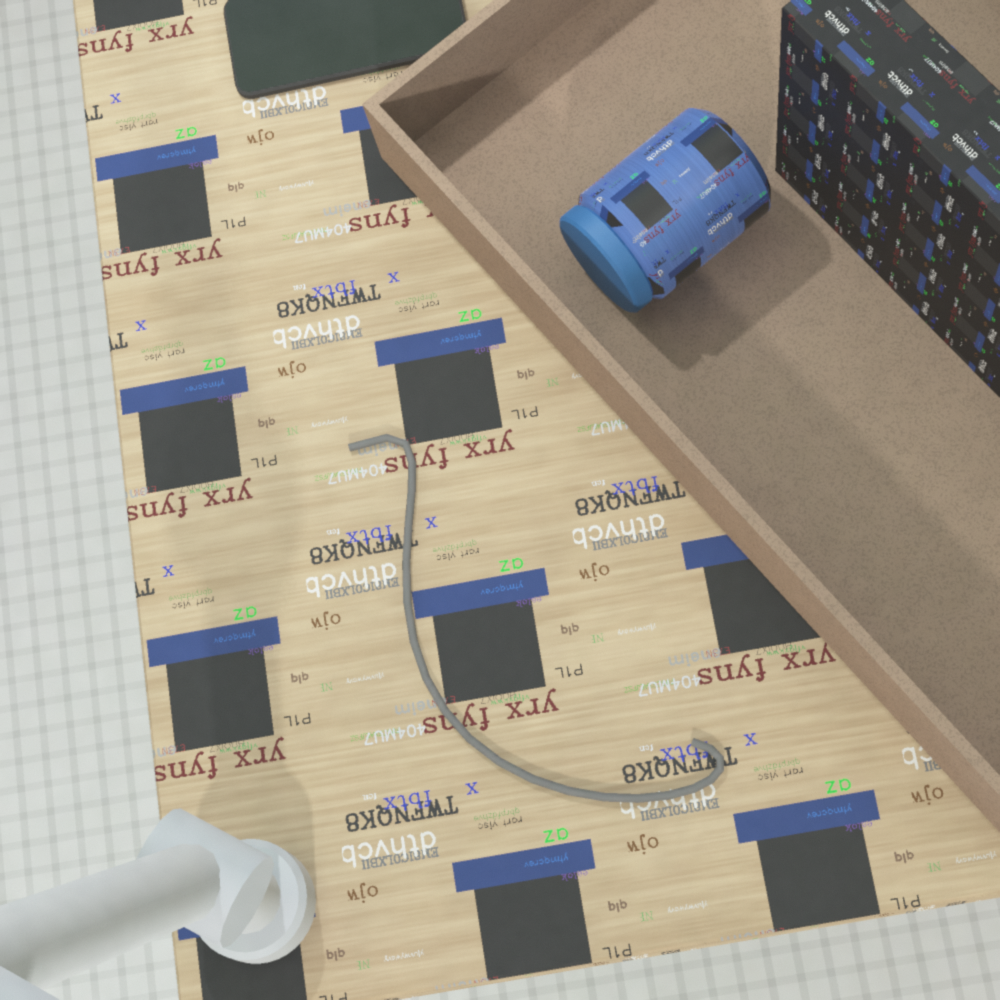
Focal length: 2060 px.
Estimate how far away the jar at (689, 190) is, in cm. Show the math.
Real size ≈ 12.7 cm
Opposite edges: (588, 273), (746, 144)
Apparent size = √((746 − 588)² + (273 − 144)²) = 204 px
Distance = focal length × real size / apparent size = 2060 × 12.7 / 204 = 128.2 cm
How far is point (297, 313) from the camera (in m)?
1.333
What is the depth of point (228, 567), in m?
1.288
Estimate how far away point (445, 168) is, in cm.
134.8
